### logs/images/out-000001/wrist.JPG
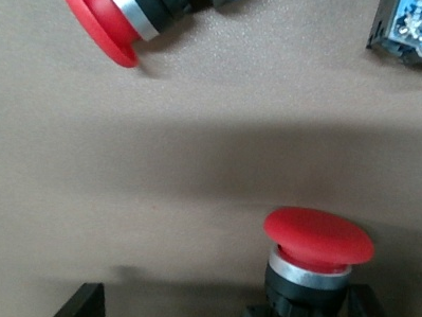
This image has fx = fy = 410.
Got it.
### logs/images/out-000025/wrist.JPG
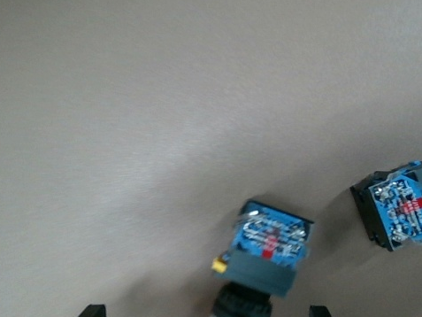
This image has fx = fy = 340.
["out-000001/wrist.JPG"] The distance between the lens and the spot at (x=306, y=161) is 15.7 centimeters.
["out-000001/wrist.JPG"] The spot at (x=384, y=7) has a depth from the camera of 13.1 centimeters.
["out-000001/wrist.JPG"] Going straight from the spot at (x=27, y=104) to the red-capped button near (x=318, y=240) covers 12.0 centimeters.
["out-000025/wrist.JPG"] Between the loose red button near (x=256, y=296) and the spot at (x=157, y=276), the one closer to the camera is the loose red button near (x=256, y=296).
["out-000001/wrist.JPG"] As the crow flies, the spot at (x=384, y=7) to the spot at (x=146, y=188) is 10.9 centimeters.
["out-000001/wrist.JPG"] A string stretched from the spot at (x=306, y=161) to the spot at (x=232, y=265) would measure 5.1 centimeters.
